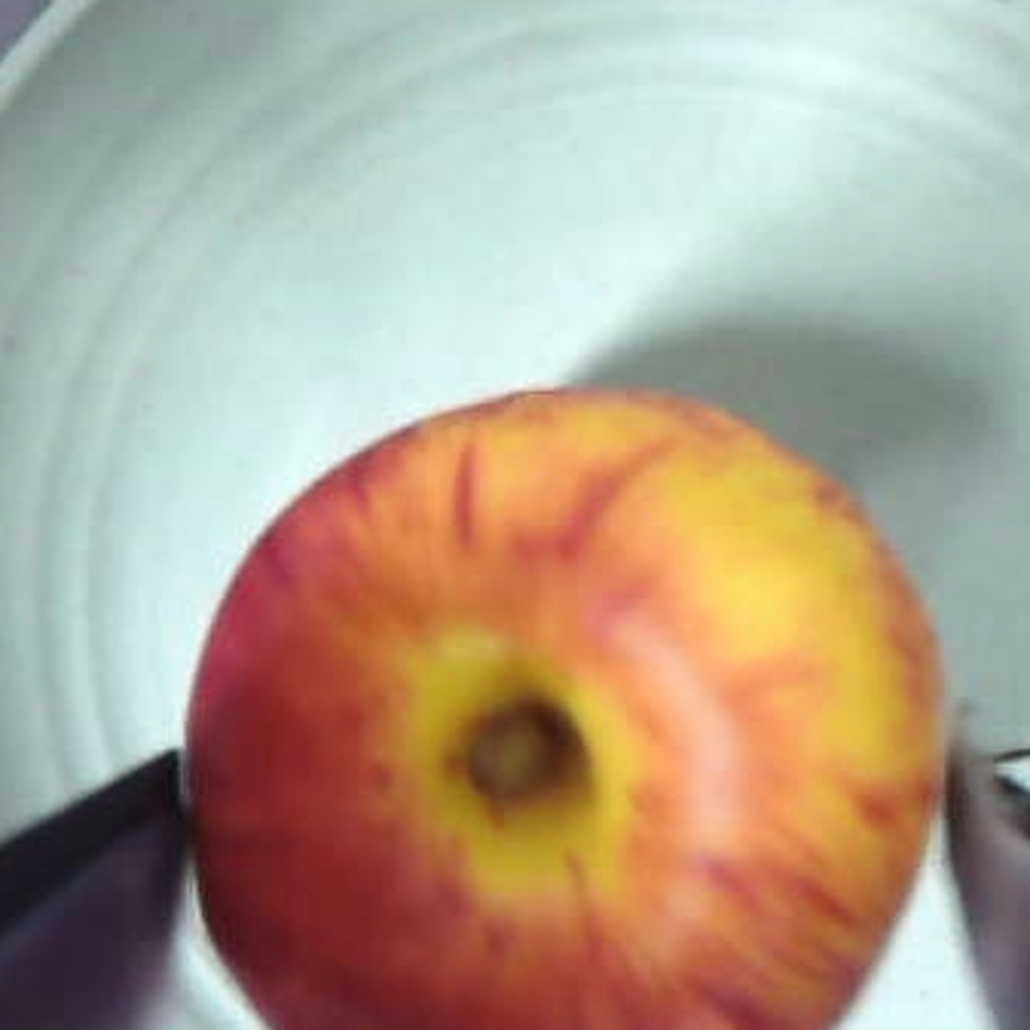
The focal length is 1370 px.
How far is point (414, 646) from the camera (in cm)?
11.1
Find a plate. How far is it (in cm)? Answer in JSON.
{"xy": [903, 126], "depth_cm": 15.6}
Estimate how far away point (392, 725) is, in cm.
11.2
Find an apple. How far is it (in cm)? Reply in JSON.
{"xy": [570, 725], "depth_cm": 11.3}
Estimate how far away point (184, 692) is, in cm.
18.0
